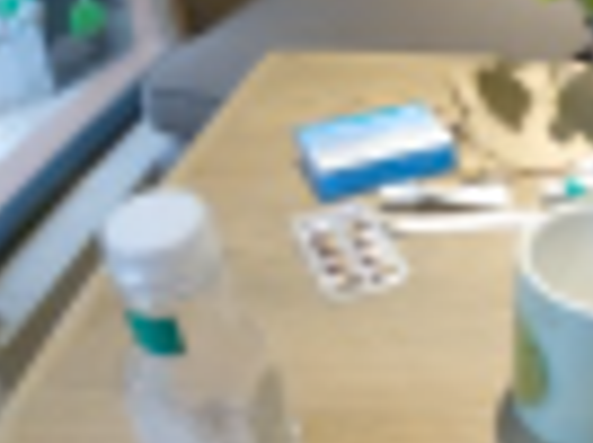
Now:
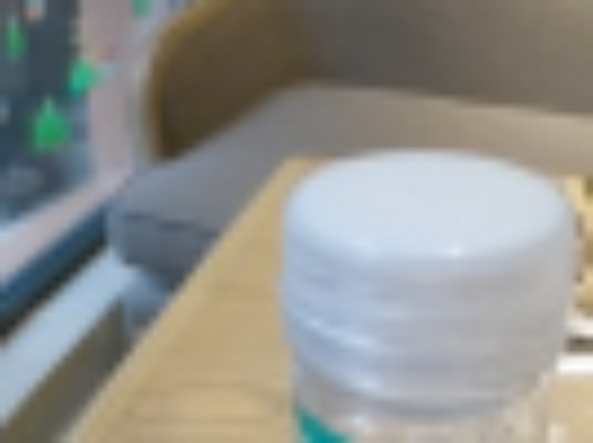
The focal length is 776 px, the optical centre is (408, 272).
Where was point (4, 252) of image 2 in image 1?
[56, 123]
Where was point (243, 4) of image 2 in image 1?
out of view
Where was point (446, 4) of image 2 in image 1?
out of view
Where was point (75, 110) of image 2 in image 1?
out of view
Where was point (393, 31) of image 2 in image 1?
out of view
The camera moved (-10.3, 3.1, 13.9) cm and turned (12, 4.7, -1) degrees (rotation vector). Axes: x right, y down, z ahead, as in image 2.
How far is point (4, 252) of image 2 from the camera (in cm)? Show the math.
Same point in image 1: (56, 123)
Lens distortion: too large to triangulate
Depth by eye ≈ 114.1 cm
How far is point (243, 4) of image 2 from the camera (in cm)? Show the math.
Same point in image 1: out of view, so can't triangulate
Depth by eye ≈ 132.5 cm
